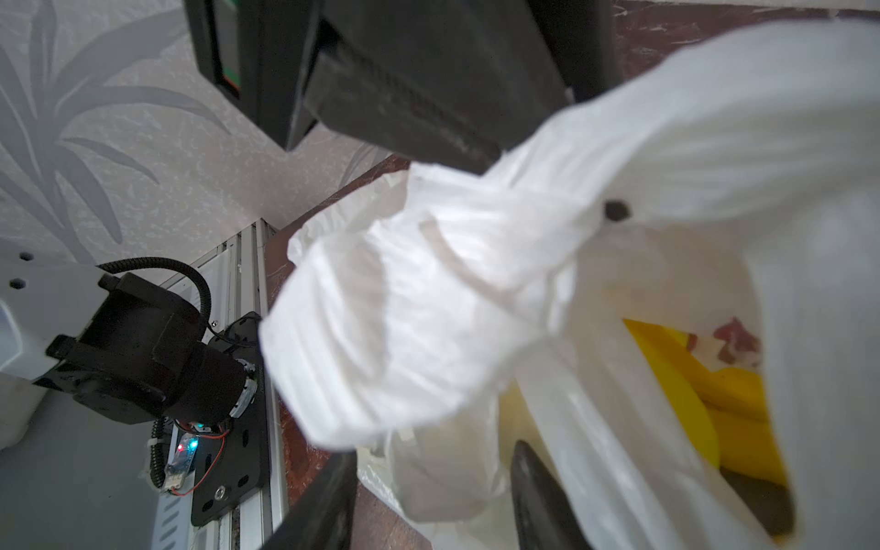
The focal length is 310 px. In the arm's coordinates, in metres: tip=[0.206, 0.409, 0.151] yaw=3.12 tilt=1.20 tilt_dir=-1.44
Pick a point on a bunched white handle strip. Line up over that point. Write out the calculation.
Bunched white handle strip: pixel (429, 295)
Where the gripper would land: (432, 453)
Offset right in the image ≈ 0.024 m
Offset up in the image ≈ 0.005 m
Image right, in the arm's axes = (cos(yaw), sin(yaw)) = (cos(3.12), sin(3.12)) = (-1.000, 0.022)
Image up, in the arm's axes = (-sin(yaw), cos(yaw)) = (-0.022, -1.000)
Move = offset right × image right + offset up × image up = 0.024 × (-1.000, 0.022) + 0.005 × (-0.022, -1.000) = (-0.024, -0.004) m
New position = tip + move = (0.206, 0.409) + (-0.024, -0.004) = (0.182, 0.405) m
Length of the move = √((-0.024)² + (-0.004)²) = 0.024 m
Lined up before moving (within 0.02 m)? 0.024 ≥ 0.02, so no
